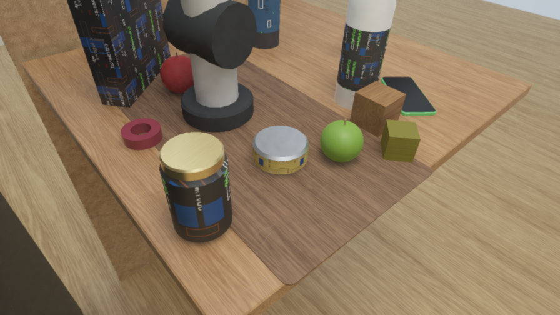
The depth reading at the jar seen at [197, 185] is 36.5cm.
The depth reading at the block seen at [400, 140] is 53.4cm.
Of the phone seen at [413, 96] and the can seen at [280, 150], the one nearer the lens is the can.
